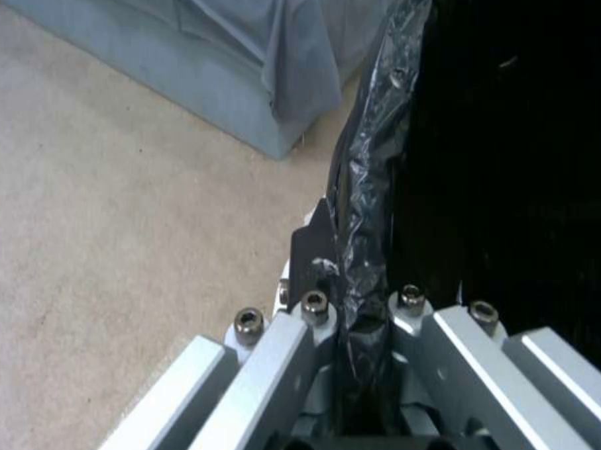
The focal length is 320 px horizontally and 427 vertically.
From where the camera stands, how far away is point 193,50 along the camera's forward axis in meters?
0.659

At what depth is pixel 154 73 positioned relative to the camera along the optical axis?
0.779 metres

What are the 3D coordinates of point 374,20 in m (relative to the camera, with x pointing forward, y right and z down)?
(0.714, 0.163, -0.339)

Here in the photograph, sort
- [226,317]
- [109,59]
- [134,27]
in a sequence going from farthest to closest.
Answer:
1. [109,59]
2. [134,27]
3. [226,317]

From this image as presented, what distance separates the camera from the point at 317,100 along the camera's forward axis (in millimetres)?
579

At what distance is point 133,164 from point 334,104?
17.28 inches

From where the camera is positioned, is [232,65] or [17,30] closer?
[232,65]

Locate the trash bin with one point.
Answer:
(510, 149)

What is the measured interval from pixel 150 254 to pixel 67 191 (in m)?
0.234

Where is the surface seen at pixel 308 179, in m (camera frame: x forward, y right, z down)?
(0.680, 0.017, -0.072)

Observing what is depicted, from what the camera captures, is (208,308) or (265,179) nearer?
(208,308)

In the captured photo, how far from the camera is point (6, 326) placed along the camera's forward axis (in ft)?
1.617

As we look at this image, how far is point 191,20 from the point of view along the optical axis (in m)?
0.591

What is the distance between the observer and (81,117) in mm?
772

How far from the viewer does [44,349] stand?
477mm

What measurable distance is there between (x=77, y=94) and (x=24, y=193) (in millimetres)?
272

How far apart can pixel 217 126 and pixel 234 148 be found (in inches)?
2.70

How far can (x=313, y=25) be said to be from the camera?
51.1 cm
